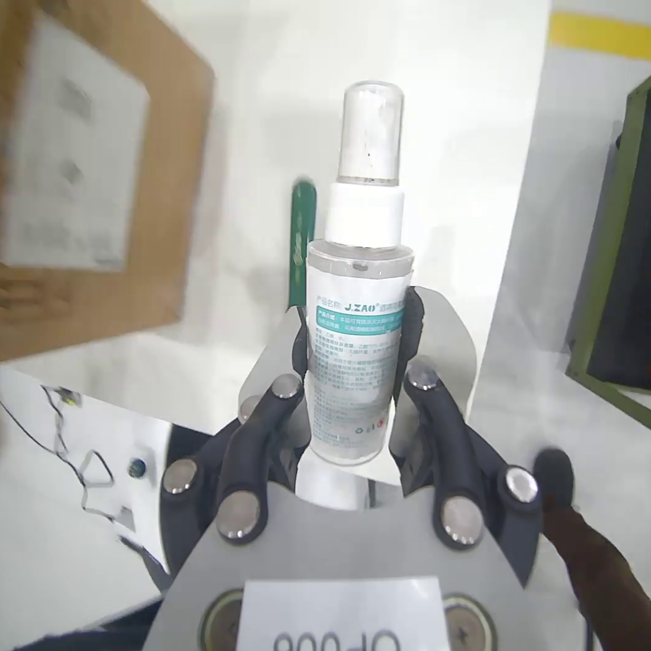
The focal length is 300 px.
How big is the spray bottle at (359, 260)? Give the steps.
Physical size ≈ 14.4 cm
Endpoints: (336, 463), (380, 82)
Apparent size = √((380 − 336)² + (463 − 82)²) = 384 px
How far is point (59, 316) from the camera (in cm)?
17.6
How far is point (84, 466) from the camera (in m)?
1.118
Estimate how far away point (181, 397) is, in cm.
30.3
